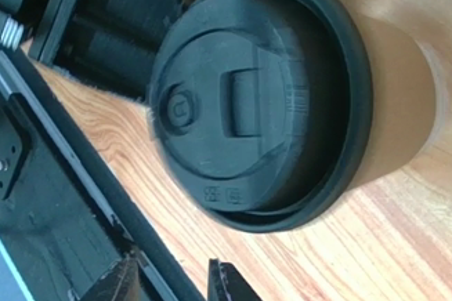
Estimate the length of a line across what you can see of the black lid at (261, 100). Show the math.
Actual size: about 7.3 cm
Edges: (149, 100), (369, 100)
Size in the image = 369 - 149 = 220 px
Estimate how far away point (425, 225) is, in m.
0.258
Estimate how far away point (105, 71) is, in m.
0.250
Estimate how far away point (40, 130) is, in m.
0.479
